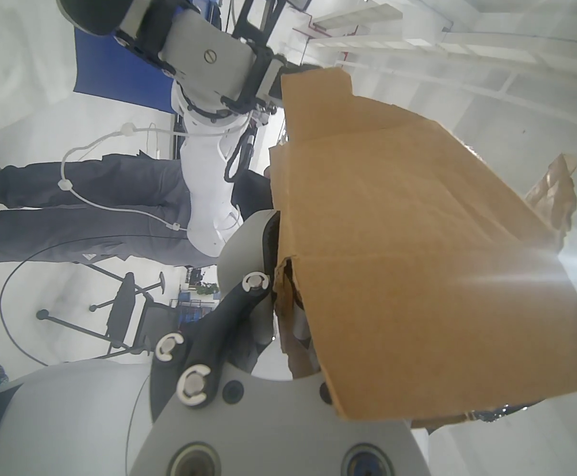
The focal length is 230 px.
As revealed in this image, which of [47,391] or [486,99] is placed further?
[486,99]

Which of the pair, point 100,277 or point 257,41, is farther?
point 100,277

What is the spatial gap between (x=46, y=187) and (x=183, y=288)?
4.692m

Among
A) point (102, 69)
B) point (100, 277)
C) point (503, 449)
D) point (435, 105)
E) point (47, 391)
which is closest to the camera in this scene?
point (47, 391)

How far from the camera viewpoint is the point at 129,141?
2.273 metres

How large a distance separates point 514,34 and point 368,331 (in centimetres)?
575.5

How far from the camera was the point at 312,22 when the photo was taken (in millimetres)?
6106

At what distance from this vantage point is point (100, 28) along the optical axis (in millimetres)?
106

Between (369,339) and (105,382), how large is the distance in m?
0.437

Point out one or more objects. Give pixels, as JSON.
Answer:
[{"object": "carton", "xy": [408, 250]}]

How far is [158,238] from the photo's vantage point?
77.7 centimetres

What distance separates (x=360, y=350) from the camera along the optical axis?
0.201 feet

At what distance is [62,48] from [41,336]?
1.656m

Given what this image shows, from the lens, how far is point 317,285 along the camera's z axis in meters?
0.069

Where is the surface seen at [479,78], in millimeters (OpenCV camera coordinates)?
(3677, -3053, 4086)

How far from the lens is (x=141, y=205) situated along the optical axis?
0.819 metres

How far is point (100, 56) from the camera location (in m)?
0.394

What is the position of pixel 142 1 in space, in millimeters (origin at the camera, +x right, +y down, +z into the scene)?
(-83, -136, 115)
